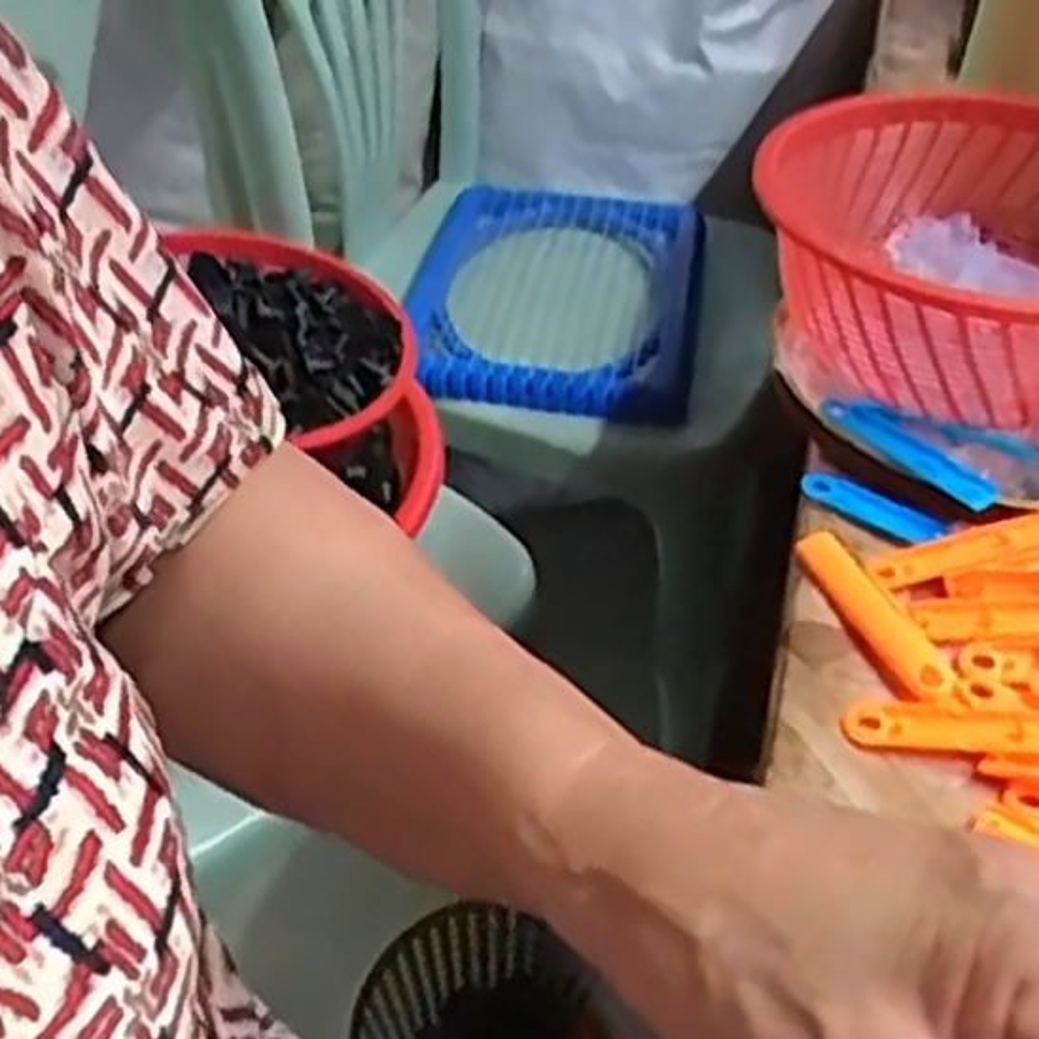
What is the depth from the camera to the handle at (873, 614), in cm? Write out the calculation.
Edge pixels: (801, 537), (942, 697)
Physical span across the line of sight ≈ 7.2 cm
Span in pixels = √((942 − 801)² + (697 − 537)²) = 213 px
Focal length ≈ 1260 px
Distance from the camera = focal length × physical span ÷ span in pixels = 1260 × 7.2 ÷ 213 = 42.6 cm
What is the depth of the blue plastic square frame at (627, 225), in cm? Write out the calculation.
Edge pixels: (402, 303), (699, 303)
Physical span across the line of sight ≈ 26.0 cm
Span in pixels = 699 − 402 = 297 px
Distance from the camera = focal length × physical span ÷ span in pixels = 1260 × 26.0 ÷ 297 = 110.3 cm
